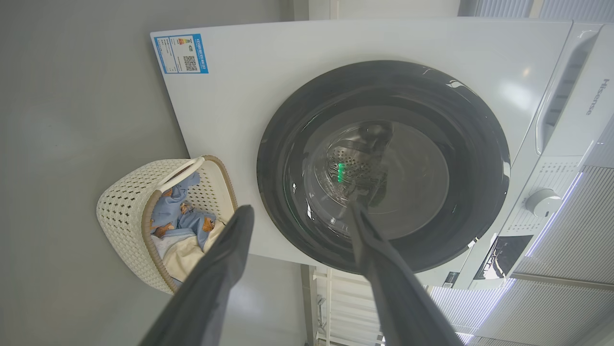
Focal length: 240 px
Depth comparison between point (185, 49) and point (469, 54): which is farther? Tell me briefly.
Probably point (185, 49).
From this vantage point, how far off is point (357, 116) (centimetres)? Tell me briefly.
Approximately 43.3 cm.
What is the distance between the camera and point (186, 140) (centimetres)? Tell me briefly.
Roughly 54.7 cm from the viewpoint.
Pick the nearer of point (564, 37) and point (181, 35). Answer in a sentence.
It's point (564, 37).
